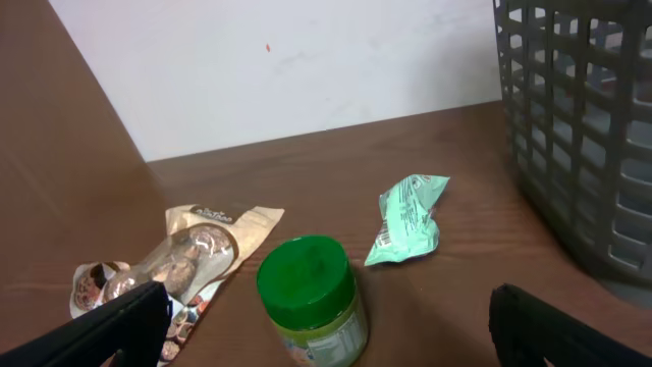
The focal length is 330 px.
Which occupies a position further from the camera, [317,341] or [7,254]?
[7,254]

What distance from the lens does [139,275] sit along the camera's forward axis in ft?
1.134

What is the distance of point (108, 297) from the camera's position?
330mm

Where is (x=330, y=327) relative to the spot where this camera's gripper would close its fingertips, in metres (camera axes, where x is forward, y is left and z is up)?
(0.120, -0.003, -0.060)

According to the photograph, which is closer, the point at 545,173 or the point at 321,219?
the point at 545,173

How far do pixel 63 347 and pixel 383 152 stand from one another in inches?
18.82

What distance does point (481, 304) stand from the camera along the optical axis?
0.861ft

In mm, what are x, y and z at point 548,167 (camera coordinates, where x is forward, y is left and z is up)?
(269, -181, 14)

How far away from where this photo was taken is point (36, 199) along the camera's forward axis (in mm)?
513

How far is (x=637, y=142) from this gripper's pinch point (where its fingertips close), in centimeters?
18.5

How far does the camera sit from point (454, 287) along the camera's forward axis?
0.922ft

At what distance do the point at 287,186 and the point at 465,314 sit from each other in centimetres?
31.0

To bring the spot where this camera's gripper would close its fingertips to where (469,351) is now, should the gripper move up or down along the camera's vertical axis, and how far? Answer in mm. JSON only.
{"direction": "down", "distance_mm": 86}

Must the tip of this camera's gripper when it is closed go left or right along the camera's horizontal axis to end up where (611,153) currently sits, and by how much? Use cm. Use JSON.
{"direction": "right", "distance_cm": 15.7}

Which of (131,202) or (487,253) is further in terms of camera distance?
(131,202)

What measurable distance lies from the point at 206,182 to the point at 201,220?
196mm

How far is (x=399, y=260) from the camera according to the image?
293 mm

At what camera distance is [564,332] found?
6.5cm

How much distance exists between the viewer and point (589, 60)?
0.590 feet

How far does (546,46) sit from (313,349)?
260 mm

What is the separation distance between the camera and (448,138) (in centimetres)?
50.3

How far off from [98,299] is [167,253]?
76mm

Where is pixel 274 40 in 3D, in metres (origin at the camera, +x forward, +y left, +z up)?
(0.559, 0.091, 0.244)

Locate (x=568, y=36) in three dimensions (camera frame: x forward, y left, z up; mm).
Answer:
(194, -143, 88)

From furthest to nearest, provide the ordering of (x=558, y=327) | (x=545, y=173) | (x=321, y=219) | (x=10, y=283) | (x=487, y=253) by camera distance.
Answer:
(x=10, y=283) > (x=321, y=219) > (x=487, y=253) > (x=545, y=173) > (x=558, y=327)

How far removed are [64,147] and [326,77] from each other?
469 mm

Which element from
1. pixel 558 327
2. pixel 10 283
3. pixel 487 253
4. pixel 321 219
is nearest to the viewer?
pixel 558 327
